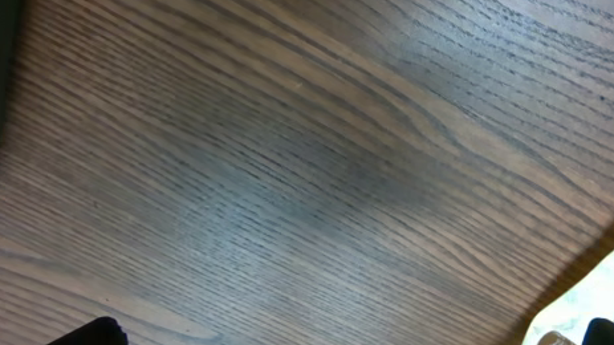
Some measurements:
- the spot at pixel column 146, row 92 range from camera: 19.0 centimeters.
- the spot at pixel column 264, row 219 distance from lens: 20.6 centimeters.
- camera depth of the spot at pixel column 29, row 171: 21.2 centimeters.
